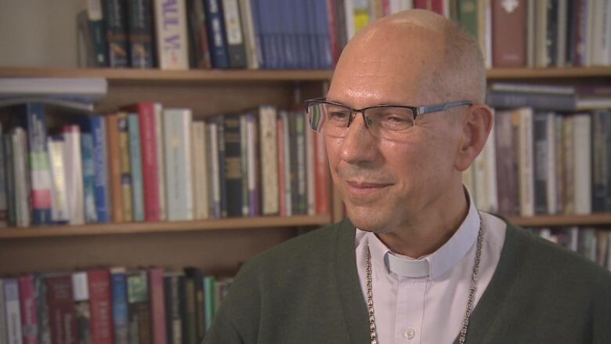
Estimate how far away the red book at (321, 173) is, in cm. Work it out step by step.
Edge pixels: (320, 134), (322, 214)
Actual span ~ 23.7 cm
Span in pixels = sqrt((322 - 320)**2 + (214 - 134)**2) = 80 px
Focal length ~ 710 px
Depth = focal length * actual span / span in pixels = 710 * 23.7 / 80 = 210.3 cm
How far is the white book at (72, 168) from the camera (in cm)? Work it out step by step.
Edge pixels: (71, 125), (76, 224)
Actual span ~ 26.8 cm
Span in pixels = sqrt((76 - 71)**2 + (224 - 125)**2) = 99 px
Depth = focal length * actual span / span in pixels = 710 * 26.8 / 99 = 192.2 cm
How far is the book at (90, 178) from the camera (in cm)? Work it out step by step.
Edge pixels: (87, 132), (91, 223)
Actual span ~ 24.7 cm
Span in pixels = sqrt((91 - 87)**2 + (223 - 132)**2) = 91 px
Depth = focal length * actual span / span in pixels = 710 * 24.7 / 91 = 192.7 cm
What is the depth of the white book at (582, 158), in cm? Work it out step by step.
Edge pixels: (582, 114), (581, 214)
Actual span ~ 30.8 cm
Span in pixels = sqrt((582 - 581)**2 + (214 - 114)**2) = 100 px
Depth = focal length * actual span / span in pixels = 710 * 30.8 / 100 = 218.7 cm
